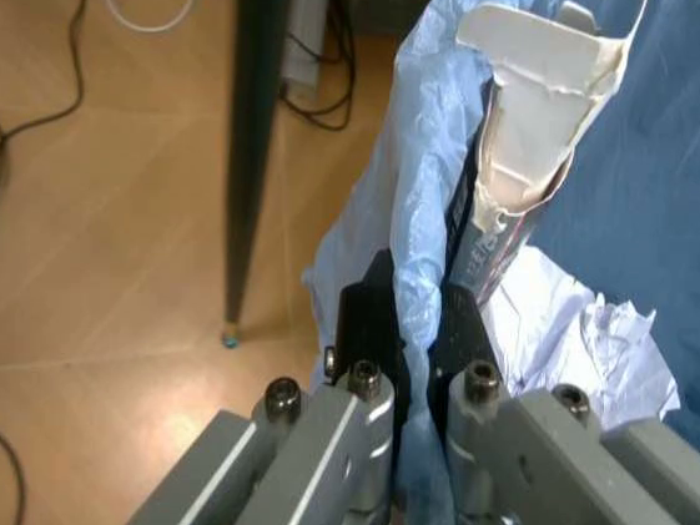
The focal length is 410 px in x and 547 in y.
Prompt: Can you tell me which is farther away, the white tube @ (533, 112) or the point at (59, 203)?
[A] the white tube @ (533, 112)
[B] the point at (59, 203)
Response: B

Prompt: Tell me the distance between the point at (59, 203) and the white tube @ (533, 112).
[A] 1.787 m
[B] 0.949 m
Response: B

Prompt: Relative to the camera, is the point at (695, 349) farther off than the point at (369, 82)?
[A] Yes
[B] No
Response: B

